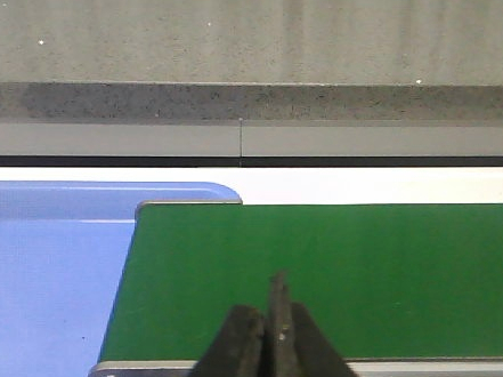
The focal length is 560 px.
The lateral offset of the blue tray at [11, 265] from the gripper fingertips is 0.200 m to the left.
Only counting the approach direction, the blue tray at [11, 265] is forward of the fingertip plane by 0.319 m.
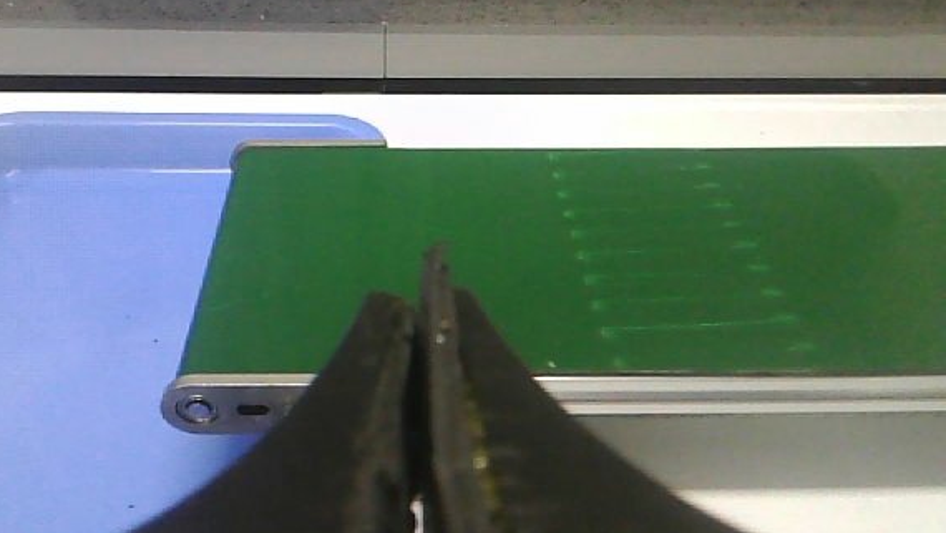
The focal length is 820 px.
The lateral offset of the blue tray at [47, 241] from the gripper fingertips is 0.198 m to the left.
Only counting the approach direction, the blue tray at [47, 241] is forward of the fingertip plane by 0.313 m.
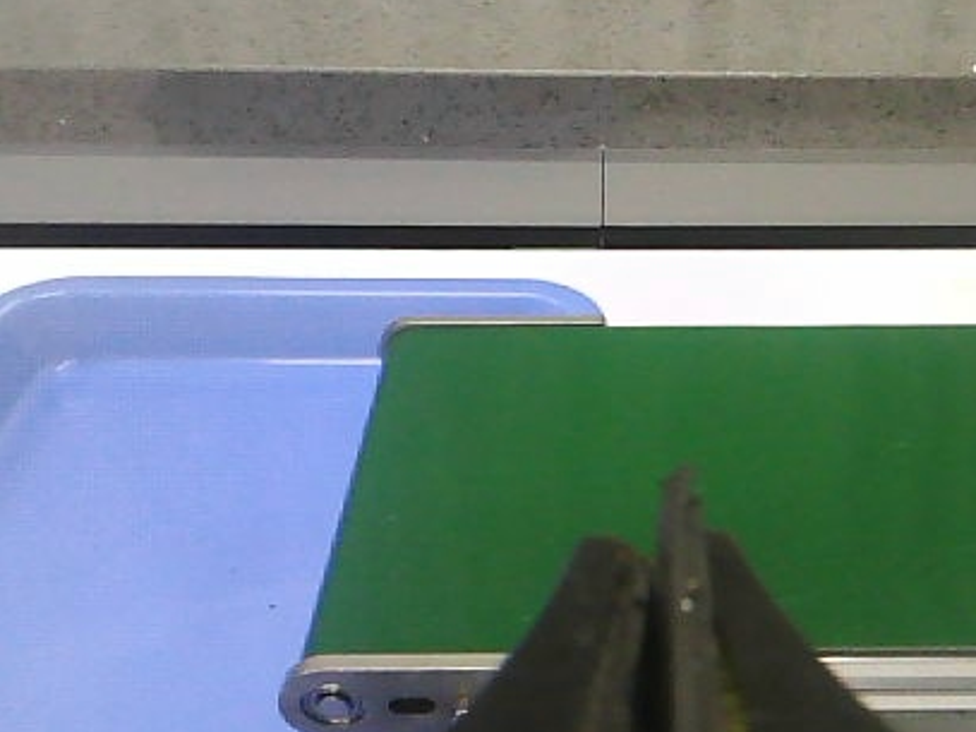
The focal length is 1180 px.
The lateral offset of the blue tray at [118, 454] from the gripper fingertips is 0.200 m to the left.
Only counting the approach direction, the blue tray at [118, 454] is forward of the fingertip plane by 0.319 m.
